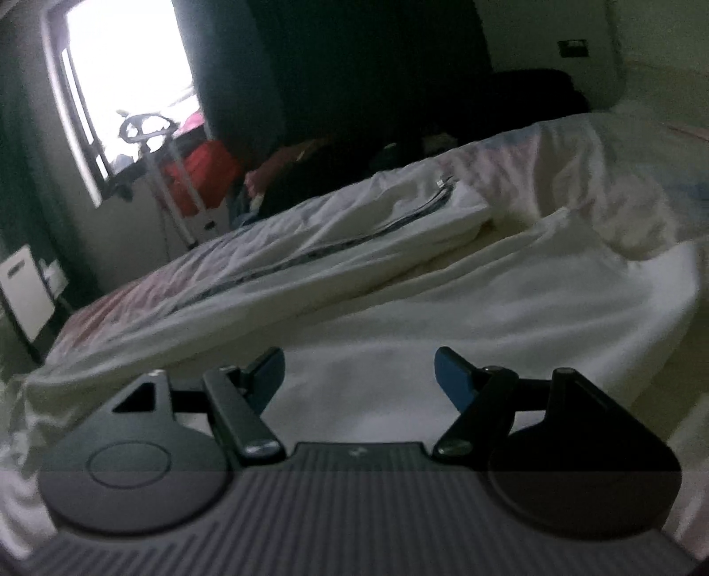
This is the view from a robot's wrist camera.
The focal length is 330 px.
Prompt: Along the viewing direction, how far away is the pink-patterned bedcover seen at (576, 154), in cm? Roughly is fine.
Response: 51 centimeters.

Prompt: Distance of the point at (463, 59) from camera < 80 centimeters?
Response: Nope.

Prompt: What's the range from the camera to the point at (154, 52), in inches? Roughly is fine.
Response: 49 inches.

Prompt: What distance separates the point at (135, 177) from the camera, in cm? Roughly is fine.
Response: 142 centimeters.

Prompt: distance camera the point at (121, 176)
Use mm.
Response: 1411 millimeters.

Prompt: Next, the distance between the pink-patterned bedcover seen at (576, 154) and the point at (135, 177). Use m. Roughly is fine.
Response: 1.90 meters.

